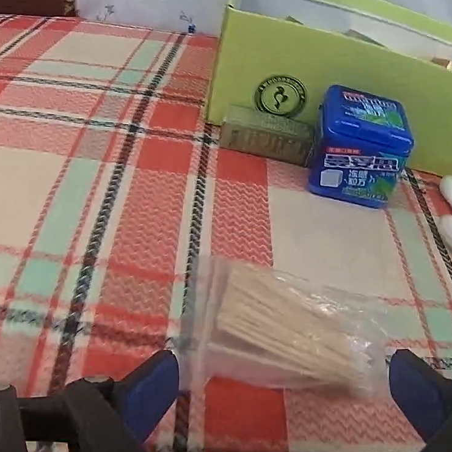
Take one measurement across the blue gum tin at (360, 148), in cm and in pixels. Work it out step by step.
Actual span ≈ 7.1 cm
Edge pixels: (349, 202), (373, 94)
Apparent span = √((373 - 349)² + (202 - 94)²) = 111 px
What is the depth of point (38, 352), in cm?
15.9
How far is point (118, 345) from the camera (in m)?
0.17
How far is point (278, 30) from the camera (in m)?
0.26
